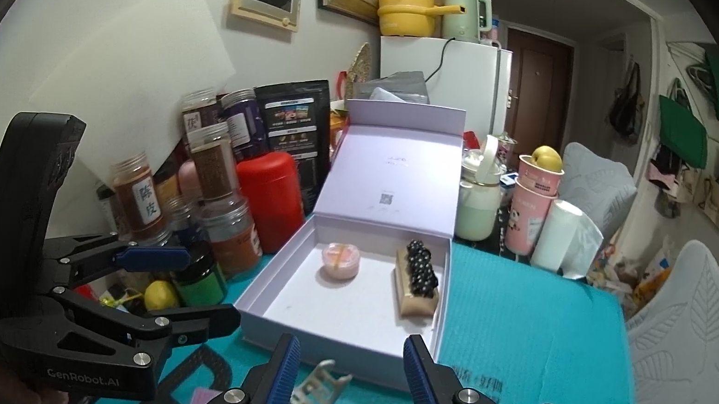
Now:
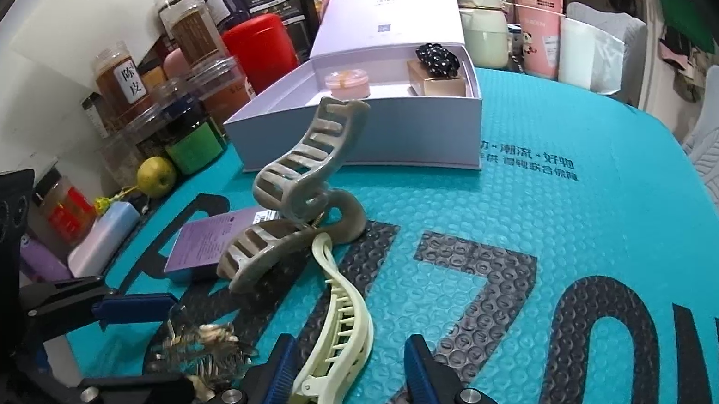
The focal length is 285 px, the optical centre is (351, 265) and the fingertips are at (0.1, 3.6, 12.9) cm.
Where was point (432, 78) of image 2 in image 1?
[411, 294]
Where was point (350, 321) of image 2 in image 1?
out of view
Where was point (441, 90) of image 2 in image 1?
[416, 303]
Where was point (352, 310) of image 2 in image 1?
out of view
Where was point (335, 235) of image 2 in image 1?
out of view
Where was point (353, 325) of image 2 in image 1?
out of view
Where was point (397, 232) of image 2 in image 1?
out of view
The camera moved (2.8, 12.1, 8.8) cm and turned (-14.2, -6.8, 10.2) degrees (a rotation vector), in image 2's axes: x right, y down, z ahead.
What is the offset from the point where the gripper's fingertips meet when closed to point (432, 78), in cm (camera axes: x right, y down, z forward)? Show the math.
Match in image 1: (411, 294)
Lens distortion: too large to triangulate
Depth by eye ≈ 22.8 cm
Right of the camera ≈ 8.0 cm
Down from the camera ≈ -18.4 cm
Offset = (right, down, depth) - fingertips = (8.0, -18.4, 22.8) - (0.1, 3.6, 12.9) = (7.9, -22.0, 9.9) cm
Between the fingers? no
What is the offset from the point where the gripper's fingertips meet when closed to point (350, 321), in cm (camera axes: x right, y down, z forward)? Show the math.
Match in image 1: out of view, so can't triangulate
Depth by eye ≈ 12.7 cm
Right of the camera = (x - centre x) · depth / focal length = (350 - 351) · 12.7 / 285 = 0.0 cm
Down from the camera = (y - centre y) · depth / focal length = (321 - 265) · 12.7 / 285 = 2.5 cm
Offset = (right, down, depth) - fingertips = (0.0, 2.5, 12.7) - (0.1, 3.6, 12.9) = (-0.1, -1.1, -0.2) cm
Between the fingers? maybe
